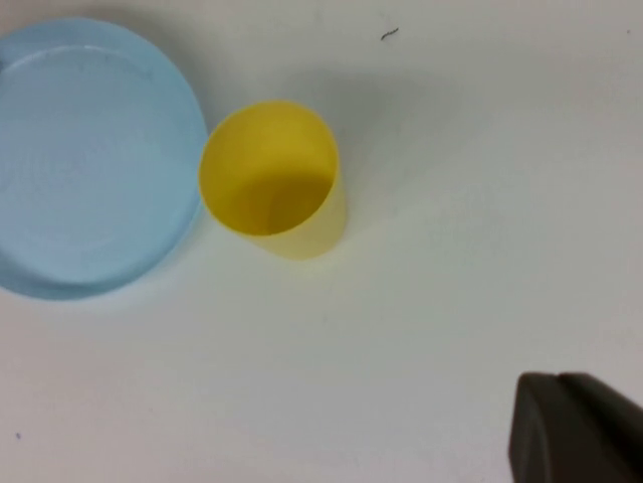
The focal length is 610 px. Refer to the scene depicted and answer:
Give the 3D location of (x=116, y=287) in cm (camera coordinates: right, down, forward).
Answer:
(-12.7, 2.5, 39.1)

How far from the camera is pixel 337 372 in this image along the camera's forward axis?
362mm

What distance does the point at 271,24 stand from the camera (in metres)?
0.425

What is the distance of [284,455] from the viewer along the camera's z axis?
1.165 feet

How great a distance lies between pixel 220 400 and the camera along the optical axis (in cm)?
36.7

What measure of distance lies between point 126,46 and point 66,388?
0.773 ft

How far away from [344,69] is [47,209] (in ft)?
0.728

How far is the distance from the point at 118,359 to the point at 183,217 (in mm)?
99

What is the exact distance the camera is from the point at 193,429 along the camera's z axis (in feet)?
1.199

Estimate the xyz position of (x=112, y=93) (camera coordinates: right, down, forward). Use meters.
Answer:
(-0.141, -0.109, 0.430)

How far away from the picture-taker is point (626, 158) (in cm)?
37.0

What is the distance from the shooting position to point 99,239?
1.323ft

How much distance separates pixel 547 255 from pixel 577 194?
4.2 cm

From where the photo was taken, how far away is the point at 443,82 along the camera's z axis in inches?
15.87

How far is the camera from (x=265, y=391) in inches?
14.34

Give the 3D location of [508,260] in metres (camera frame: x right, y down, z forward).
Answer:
(0.118, 0.007, 0.369)

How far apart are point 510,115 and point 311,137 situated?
0.138 m

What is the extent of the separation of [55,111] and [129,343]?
17.8 centimetres
